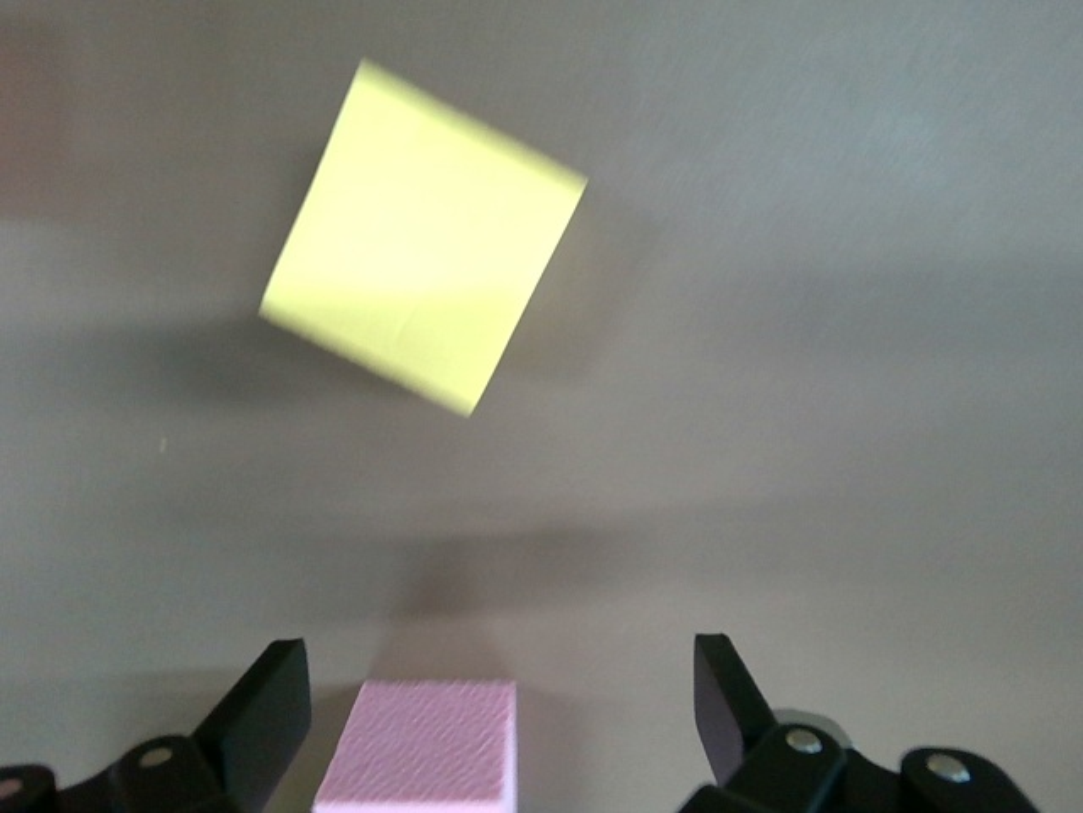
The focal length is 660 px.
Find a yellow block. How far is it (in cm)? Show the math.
Position in the image: (430, 224)
Edge pixels: (311, 187), (529, 296)
Apparent span = sqrt((529 - 311)^2 + (296 - 187)^2) = 244 px
Actual span: about 5.8 cm
Distance from the camera = focal length * actual span / apparent span = 660 * 5.8 / 244 = 15.7 cm
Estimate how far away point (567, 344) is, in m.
0.224
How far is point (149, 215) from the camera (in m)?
0.215
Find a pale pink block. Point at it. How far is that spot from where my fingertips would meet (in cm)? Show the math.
Where the fingertips would meet: pixel (502, 647), depth: about 16.4 cm
Pale pink block: pixel (423, 746), depth: about 21.3 cm
Ahead = object depth - fingertip depth = 21.3 - 16.4 = 4.9 cm
Right of the fingertips: about -2.9 cm
Down from the fingertips: about 5.1 cm
Distance = sqrt(ahead^2 + right^2 + down^2) = sqrt(4.9^2 + (-2.9)^2 + 5.1^2) = 7.6 cm
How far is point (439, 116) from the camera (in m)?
0.151
